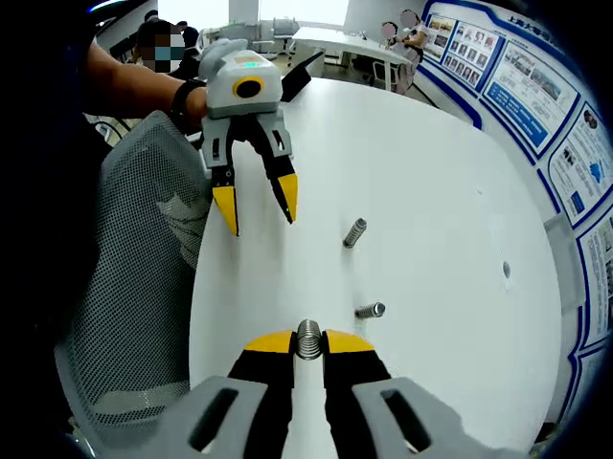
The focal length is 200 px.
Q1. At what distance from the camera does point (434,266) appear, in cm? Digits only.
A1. 27.2

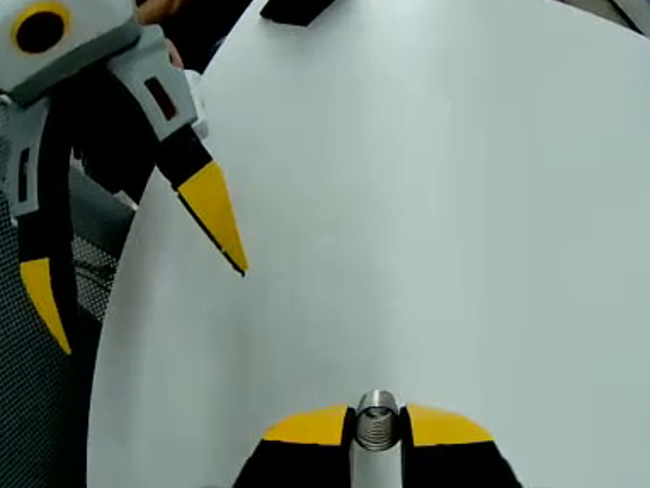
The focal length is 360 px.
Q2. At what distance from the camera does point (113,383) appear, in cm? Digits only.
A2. 21.4

